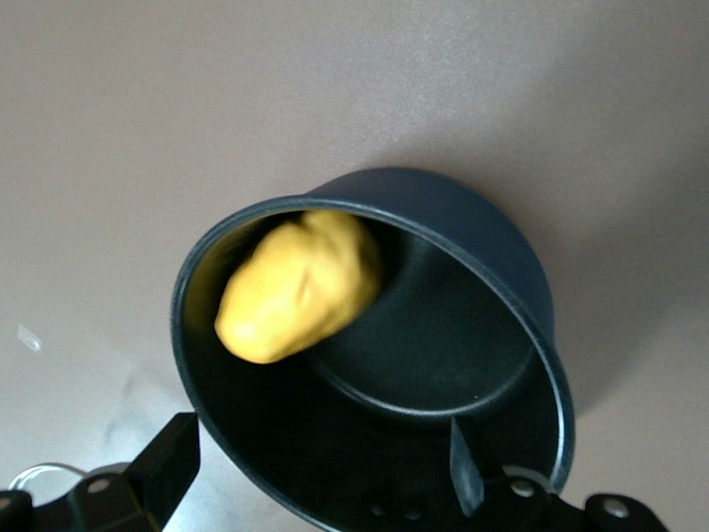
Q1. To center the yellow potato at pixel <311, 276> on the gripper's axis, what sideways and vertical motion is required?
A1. 0.8 centimetres to the left and 5.4 centimetres up

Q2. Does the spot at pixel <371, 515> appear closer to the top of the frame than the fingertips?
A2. no

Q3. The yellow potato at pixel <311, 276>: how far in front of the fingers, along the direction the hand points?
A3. 2.5 centimetres

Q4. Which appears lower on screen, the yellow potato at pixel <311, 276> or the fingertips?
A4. the fingertips

